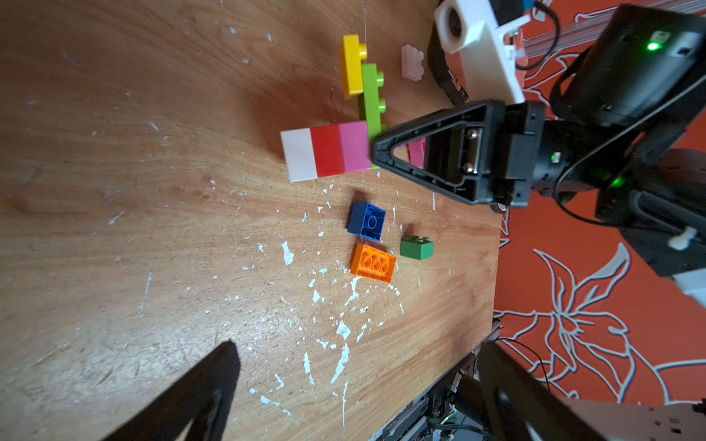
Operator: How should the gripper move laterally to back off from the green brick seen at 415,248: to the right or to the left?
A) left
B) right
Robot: A
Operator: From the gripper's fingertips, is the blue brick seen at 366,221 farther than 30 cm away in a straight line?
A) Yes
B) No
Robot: B
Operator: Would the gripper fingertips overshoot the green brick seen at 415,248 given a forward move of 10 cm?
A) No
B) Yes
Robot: A
